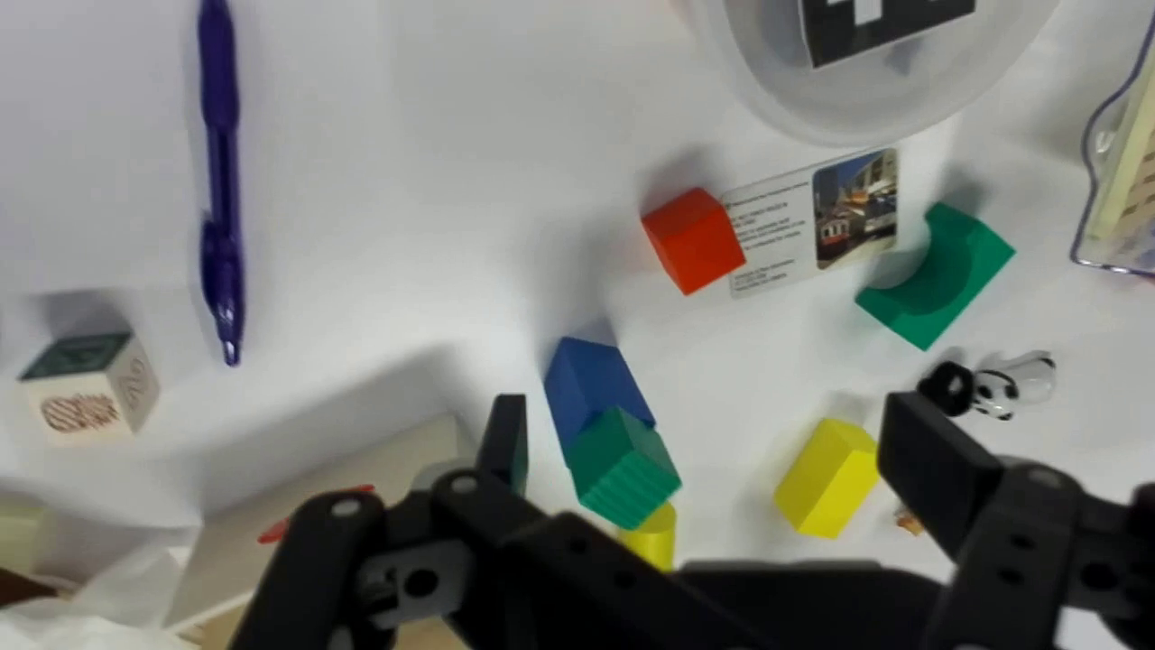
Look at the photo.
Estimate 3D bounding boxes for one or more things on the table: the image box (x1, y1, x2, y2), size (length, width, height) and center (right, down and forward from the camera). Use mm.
- wooden letter block: [20, 333, 159, 445], [33, 31, 29], [-187, 23, 260] mm
- wooden letter block: [642, 188, 745, 295], [31, 30, 30], [46, -37, 278] mm
- green arch block: [855, 203, 1014, 350], [60, 29, 30], [166, -24, 313] mm

